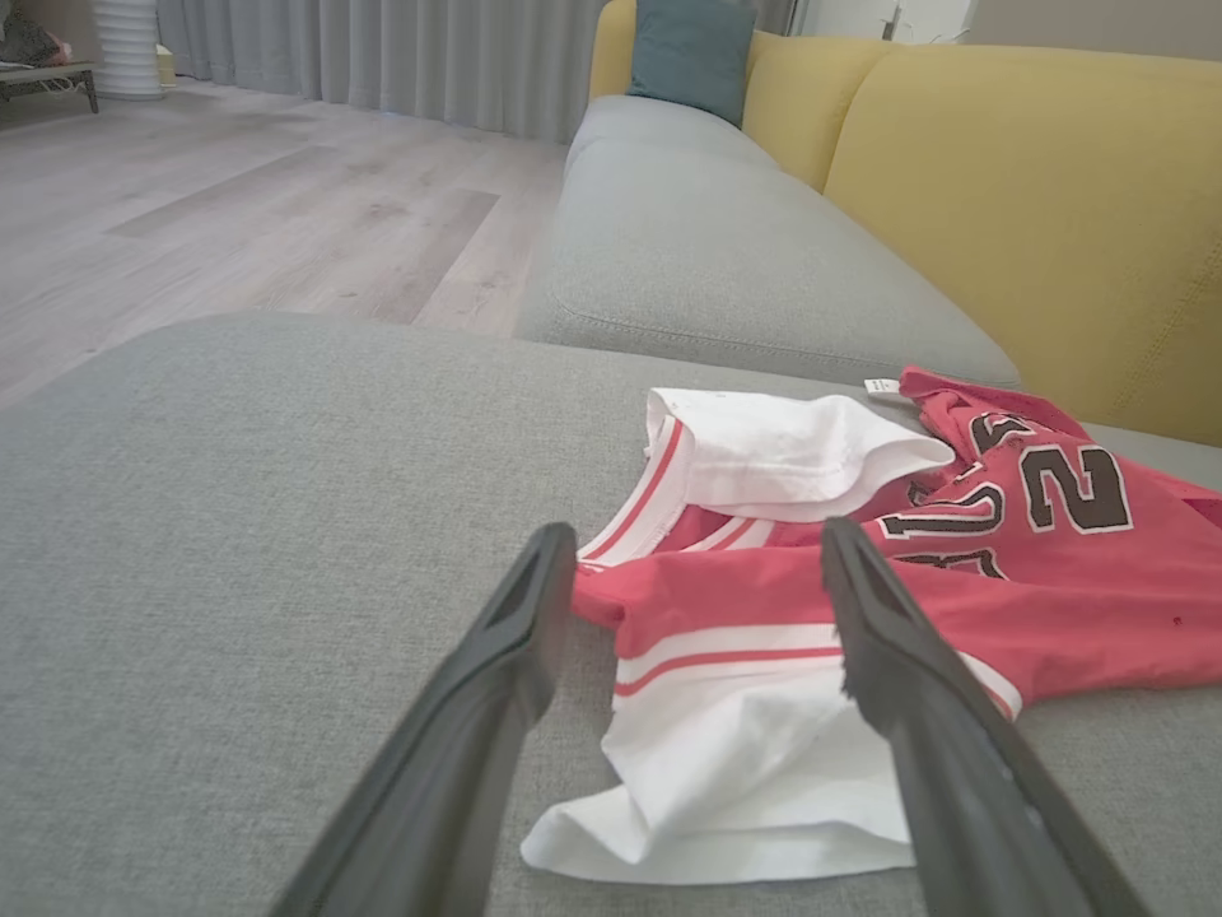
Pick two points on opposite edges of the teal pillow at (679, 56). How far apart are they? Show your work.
Real size ≈ 42.9 cm
Endpoints: (633, 50), (745, 65)
Size in pixels = √((745 - 633)² + (65 - 50)²) = 113 px
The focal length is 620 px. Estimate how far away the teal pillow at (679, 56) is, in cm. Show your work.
Depth = focal length × real size / size in pixels = 620 × 42.9 / 113 = 235.4 cm
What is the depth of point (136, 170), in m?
1.666
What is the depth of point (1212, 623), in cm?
27.0
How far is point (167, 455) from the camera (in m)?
0.258
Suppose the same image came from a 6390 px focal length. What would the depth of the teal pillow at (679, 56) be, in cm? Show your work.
Depth = focal length × real size / size in pixels = 6390 × 42.9 / 113 = 2425.9 cm
